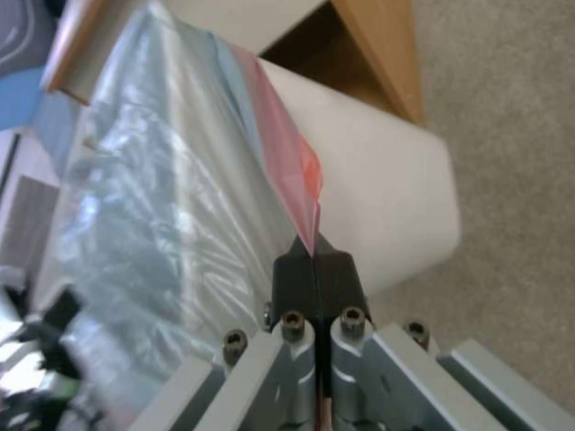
farther of the surface at column 432, row 89 and the surface at column 396, row 83 = The surface at column 432, row 89.
greater camera distance (the surface at column 553, row 219, the surface at column 391, row 304) = The surface at column 391, row 304.
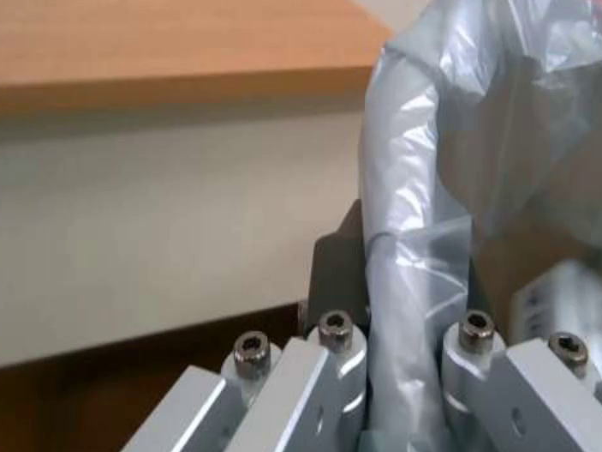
farther of the surface at column 257, row 79 and the surface at column 95, row 319 = The surface at column 95, row 319.
greater camera distance (the surface at column 72, row 160, the surface at column 119, row 7) = The surface at column 119, row 7.
